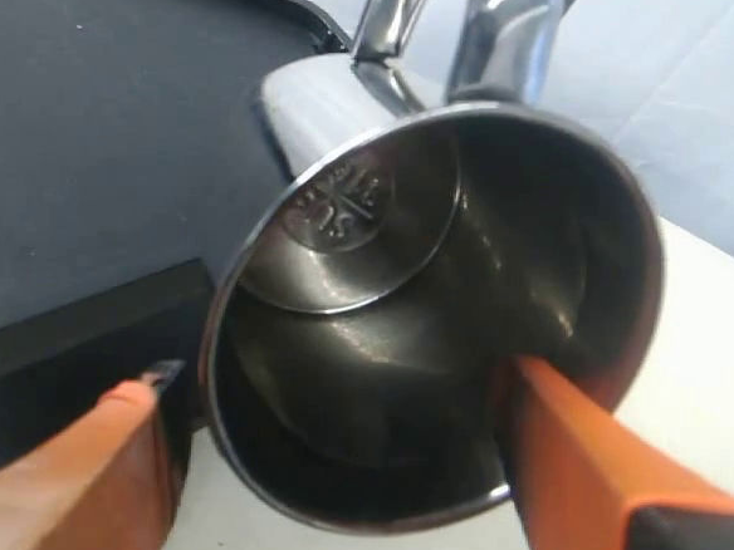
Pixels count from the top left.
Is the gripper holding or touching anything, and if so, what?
One of its orange fingers reaches inside a shiny metal mug, and the other is just outside it.
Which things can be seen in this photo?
A metal mug, orange gripper fingers, a dark tray-like object, a pale surface
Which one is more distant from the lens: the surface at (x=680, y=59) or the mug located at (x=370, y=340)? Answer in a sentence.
The surface at (x=680, y=59) is more distant.
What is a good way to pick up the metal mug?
Grip its rim or handle firmly.
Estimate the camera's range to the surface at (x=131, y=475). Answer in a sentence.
It's roughly 8.4 centimetres from the lens.
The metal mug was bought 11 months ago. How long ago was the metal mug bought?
11 months ago
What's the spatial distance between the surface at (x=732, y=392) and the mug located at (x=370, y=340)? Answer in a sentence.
I get 48.3 centimetres.
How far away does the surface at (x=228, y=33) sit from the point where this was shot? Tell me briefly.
Looks like 25.3 centimetres.
